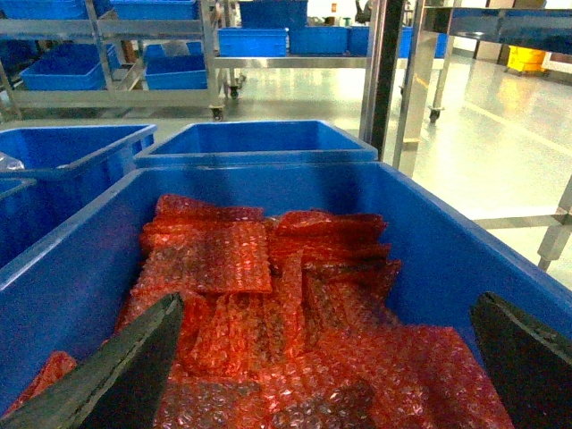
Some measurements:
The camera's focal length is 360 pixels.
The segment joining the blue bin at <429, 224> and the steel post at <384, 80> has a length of 0.49 metres.
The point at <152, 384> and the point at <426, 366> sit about 0.21 metres from each other.
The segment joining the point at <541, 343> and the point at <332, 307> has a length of 0.28 metres.
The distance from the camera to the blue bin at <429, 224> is 0.36 metres.
